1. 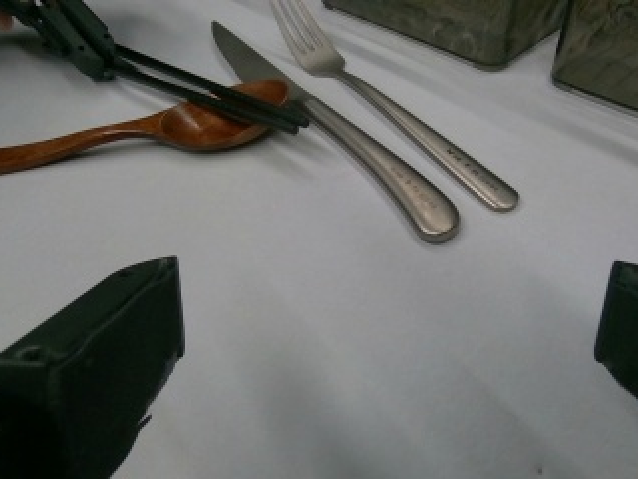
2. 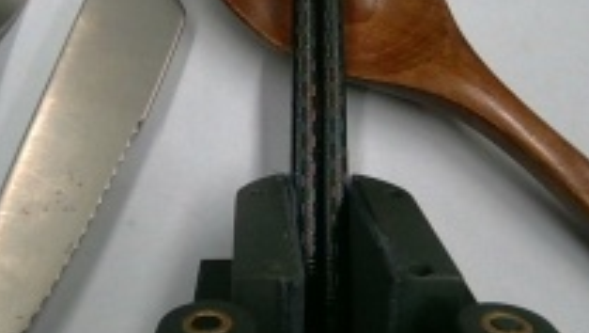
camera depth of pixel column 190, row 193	12 centimetres
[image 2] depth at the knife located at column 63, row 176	11 centimetres
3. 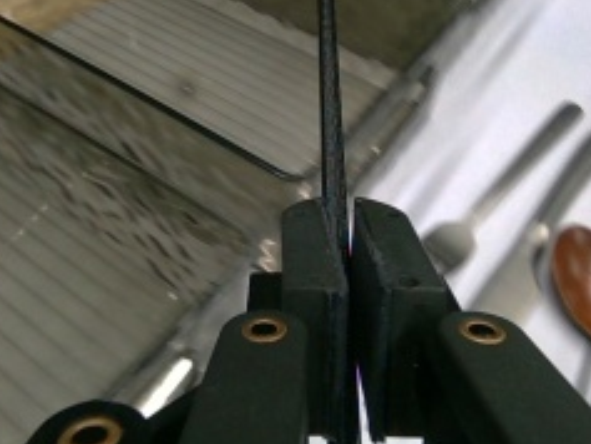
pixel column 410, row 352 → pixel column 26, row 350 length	20 centimetres
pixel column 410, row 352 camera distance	8 centimetres
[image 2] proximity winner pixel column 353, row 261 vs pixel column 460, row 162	Pixel column 353, row 261
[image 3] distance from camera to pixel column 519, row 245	27 centimetres
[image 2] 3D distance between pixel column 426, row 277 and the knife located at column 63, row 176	7 centimetres
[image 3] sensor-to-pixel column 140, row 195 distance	20 centimetres
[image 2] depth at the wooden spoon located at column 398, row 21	11 centimetres
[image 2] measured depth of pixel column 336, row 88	10 centimetres
